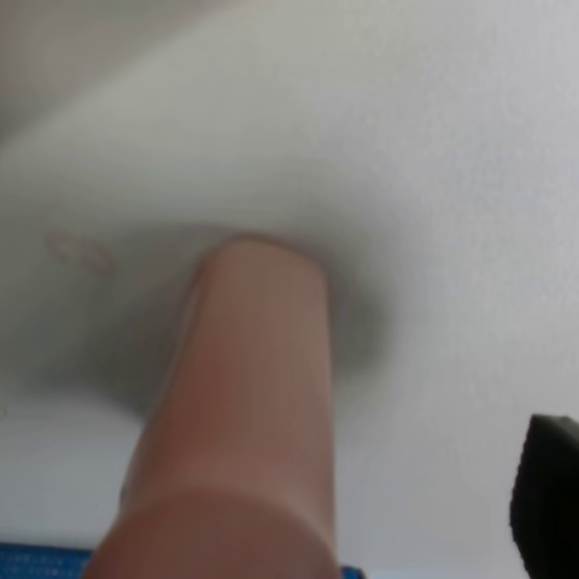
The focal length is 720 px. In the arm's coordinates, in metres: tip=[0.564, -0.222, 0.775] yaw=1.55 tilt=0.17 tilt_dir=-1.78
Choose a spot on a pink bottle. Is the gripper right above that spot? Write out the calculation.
Pink bottle: pixel (240, 411)
Going straight down, the gripper lands at: (263, 348)
Gap right in the picture ≈ 0.002 m
Gap up in the picture ≈ 0.021 m (as if seen from straight overhead; perspective puts the point's pixel below the landing spot)
Picture right, in the arm's axes = (cos(yaw), sin(yaw)) = (cos(1.55), sin(1.55)) = (0.021, 1.000)
Picture up, in the arm's axes = (-sin(yaw), cos(yaw)) = (-1.000, 0.021)
Move = gap right × picture right + gap up × picture up = 0.002 × (0.021, 1.000) + 0.021 × (-1.000, 0.021) = (-0.021, 0.002) m
Target = tip + move = (0.564, -0.222) + (-0.021, 0.002) = (0.543, -0.220) m
Length of the move = √((-0.021)² + 0.002²) = 0.021 m
Lined up (within 0.02 m)? 0.021 ≥ 0.02, so no
